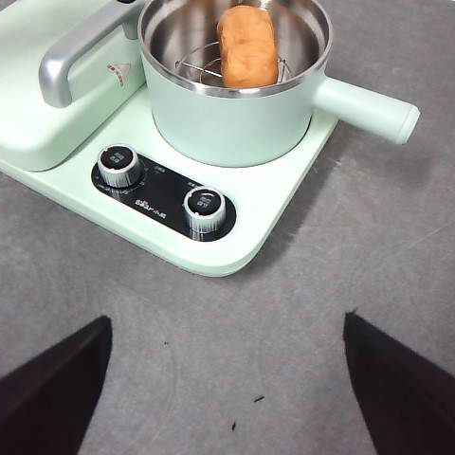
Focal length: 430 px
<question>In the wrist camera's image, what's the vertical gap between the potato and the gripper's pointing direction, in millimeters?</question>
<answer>up 83 millimetres</answer>
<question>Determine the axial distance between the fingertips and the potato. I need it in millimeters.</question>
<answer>about 270 millimetres</answer>
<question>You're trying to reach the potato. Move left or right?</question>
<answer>right</answer>
